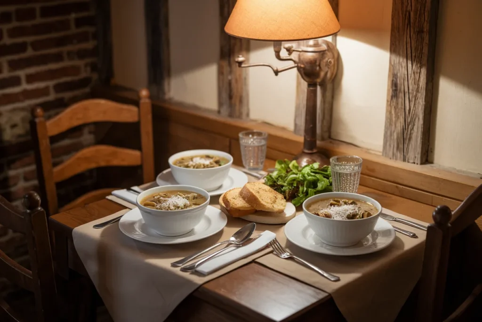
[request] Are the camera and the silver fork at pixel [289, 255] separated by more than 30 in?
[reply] Yep
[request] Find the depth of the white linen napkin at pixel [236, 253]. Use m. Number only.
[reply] 1.763
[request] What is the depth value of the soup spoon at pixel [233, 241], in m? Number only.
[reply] 1.812
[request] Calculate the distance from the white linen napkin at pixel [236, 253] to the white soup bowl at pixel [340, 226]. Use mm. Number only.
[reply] 213
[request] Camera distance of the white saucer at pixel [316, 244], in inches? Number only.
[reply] 70.2
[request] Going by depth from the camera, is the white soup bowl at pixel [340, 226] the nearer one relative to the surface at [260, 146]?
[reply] Yep
